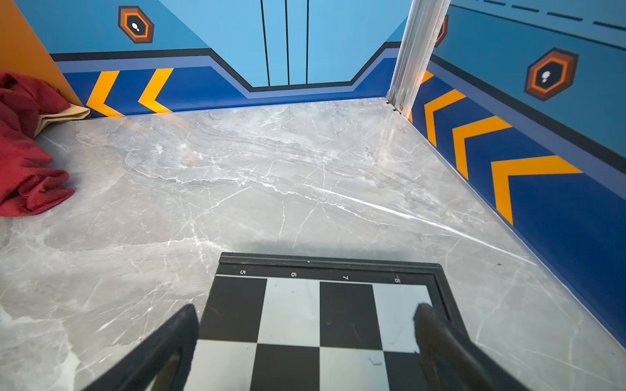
Q: From the camera, how far is point column 122, row 29? Roughly is fine. Reply in plain English.
A: Looks like 327 mm.
Q: Find the distance between point column 362, row 240 and the camera. Roughly is fine. Reply in plain English.
A: I'd say 214 mm.
Q: I'm wondering how far point column 471, row 310 is from point column 81, row 183. Roughly is fine. Reply in plain English.
A: The distance is about 415 mm.
Q: Point column 56, row 203 and point column 54, row 248: which is further from the camera? Reply in plain English.
A: Point column 56, row 203 is further away.
Q: what depth is point column 81, row 183 at
Roughly is fine. Reply in plain English.
A: 258 mm from the camera.
Q: depth of point column 471, row 310
Roughly is fine. Reply in plain English.
A: About 173 mm from the camera.
Q: Report the depth value at point column 527, row 204. Roughly is fine. Reply in plain English.
A: I'd say 268 mm.
